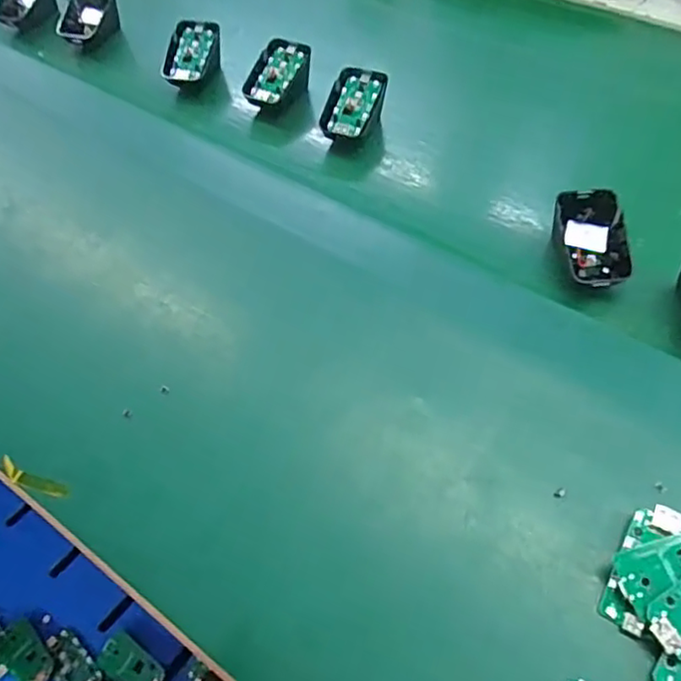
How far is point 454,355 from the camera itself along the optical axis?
1.296 feet

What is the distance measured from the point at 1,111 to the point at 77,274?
0.25 m

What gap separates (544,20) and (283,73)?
365 millimetres

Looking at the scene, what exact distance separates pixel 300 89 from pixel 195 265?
0.23 m

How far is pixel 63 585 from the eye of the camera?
0.55m

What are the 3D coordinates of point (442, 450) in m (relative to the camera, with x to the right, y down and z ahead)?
(0.060, 0.065, 0.361)

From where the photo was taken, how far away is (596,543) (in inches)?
12.71

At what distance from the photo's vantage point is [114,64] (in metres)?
0.65

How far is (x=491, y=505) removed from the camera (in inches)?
13.44

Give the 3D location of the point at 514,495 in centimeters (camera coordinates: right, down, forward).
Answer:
(9.7, 8.6, 34.1)

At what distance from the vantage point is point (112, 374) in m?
0.40

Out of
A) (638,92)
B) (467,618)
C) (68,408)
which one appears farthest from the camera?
(638,92)

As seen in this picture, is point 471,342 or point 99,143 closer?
point 471,342

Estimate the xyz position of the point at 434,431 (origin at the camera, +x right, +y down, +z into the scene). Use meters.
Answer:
(0.057, 0.054, 0.368)

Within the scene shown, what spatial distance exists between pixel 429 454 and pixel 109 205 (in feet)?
1.06

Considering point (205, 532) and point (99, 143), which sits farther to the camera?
point (99, 143)

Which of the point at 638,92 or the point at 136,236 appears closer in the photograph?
the point at 136,236

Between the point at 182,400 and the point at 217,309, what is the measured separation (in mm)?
72

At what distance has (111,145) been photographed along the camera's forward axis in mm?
546

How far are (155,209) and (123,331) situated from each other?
119 millimetres

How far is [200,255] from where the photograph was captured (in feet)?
1.48

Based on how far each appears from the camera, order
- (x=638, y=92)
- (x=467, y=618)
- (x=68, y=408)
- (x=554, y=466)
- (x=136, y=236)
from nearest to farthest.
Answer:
(x=467, y=618) → (x=554, y=466) → (x=68, y=408) → (x=136, y=236) → (x=638, y=92)

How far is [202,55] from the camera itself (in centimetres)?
58.6
